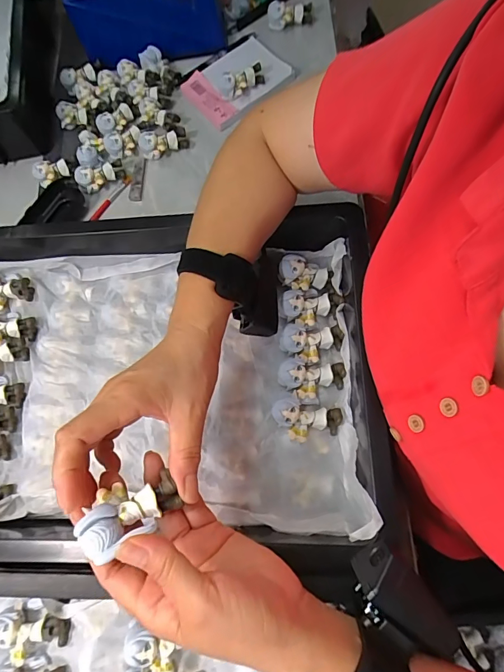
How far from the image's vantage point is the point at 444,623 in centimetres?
24.7

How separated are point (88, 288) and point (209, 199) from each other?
0.676 ft

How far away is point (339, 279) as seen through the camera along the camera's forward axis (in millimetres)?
399

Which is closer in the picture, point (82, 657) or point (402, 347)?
point (402, 347)

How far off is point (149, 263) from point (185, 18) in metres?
0.321

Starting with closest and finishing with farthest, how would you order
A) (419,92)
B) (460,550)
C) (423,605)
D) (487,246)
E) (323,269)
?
(487,246) → (419,92) → (423,605) → (323,269) → (460,550)

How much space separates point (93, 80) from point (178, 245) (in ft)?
1.023

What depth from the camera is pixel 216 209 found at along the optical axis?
328 millimetres

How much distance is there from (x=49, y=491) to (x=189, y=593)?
0.781ft

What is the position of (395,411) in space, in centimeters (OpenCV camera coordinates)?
(10.2, 5.4, 27.8)

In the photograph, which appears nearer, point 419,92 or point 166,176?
point 419,92

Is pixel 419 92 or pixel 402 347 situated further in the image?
pixel 402 347

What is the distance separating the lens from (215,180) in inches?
13.15

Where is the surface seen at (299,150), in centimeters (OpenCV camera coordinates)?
(3.8, -14.9, 31.6)

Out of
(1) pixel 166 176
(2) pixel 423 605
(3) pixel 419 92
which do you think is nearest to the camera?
(3) pixel 419 92

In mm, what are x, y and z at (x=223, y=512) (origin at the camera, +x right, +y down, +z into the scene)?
(-25, 153, 341)

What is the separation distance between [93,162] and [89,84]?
4.20 inches

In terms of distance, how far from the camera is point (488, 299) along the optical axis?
0.210 metres

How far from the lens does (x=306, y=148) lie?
1.019 ft

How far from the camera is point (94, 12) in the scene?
482 mm

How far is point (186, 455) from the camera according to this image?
0.255 metres

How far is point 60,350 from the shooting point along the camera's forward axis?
0.428 meters

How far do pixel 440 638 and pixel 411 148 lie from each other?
292 mm
